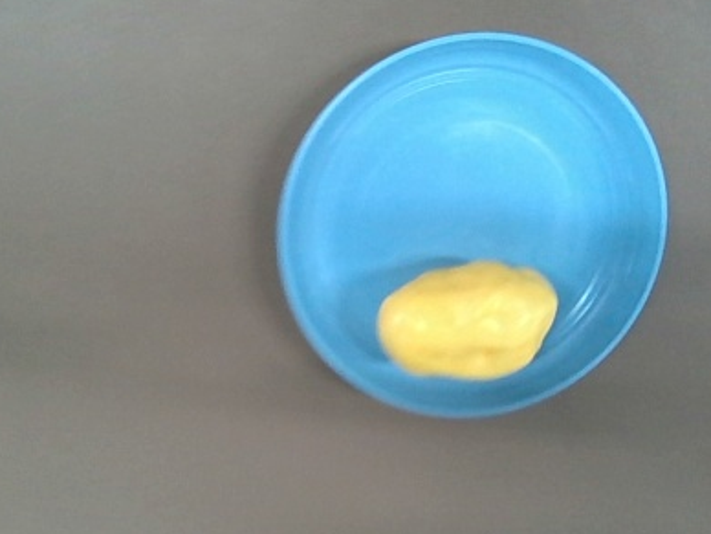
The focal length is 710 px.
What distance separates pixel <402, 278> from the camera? 38.5 centimetres
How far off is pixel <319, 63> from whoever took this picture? 36.4 centimetres
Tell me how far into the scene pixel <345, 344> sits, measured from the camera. 38.5 centimetres
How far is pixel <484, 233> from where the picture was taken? 38.2 centimetres
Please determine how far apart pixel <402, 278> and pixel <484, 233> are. 5.0 centimetres
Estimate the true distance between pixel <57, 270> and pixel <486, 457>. 26.8 centimetres
